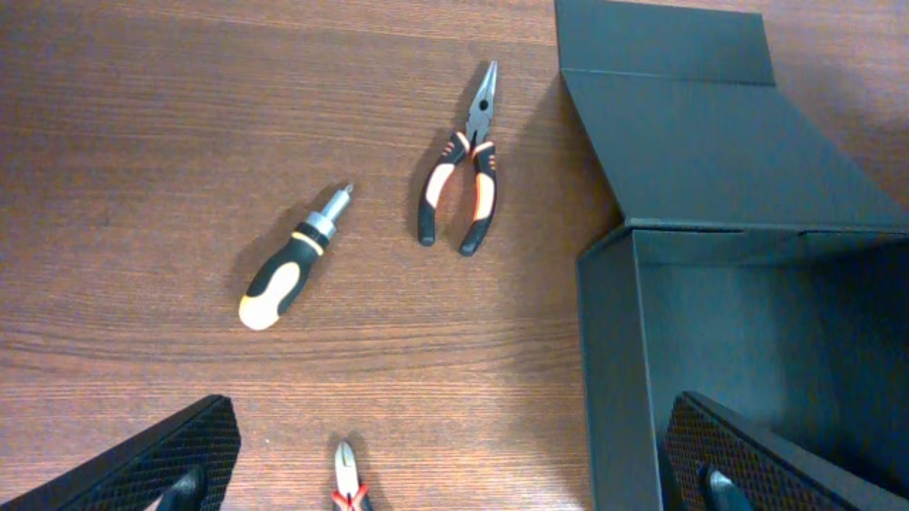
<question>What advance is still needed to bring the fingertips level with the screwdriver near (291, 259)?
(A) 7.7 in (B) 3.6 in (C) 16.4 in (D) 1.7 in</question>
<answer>A</answer>
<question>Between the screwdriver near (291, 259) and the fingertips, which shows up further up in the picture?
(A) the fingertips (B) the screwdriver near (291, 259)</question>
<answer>B</answer>
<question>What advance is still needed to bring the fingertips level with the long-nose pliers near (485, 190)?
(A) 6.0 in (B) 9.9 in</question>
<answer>B</answer>
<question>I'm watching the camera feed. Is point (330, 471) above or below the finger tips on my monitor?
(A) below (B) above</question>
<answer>A</answer>
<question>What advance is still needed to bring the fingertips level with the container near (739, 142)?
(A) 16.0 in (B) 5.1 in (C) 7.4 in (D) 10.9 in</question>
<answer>D</answer>
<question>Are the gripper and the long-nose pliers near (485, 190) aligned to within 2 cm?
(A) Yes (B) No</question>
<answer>B</answer>
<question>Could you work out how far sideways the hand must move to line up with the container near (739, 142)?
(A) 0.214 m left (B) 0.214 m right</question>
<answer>B</answer>
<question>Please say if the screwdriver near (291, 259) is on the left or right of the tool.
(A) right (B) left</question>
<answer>B</answer>
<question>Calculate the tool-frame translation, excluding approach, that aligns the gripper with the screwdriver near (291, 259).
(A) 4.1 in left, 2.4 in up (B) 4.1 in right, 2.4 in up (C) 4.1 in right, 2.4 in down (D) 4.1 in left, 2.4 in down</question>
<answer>D</answer>
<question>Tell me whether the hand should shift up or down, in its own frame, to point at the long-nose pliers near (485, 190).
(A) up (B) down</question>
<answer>B</answer>
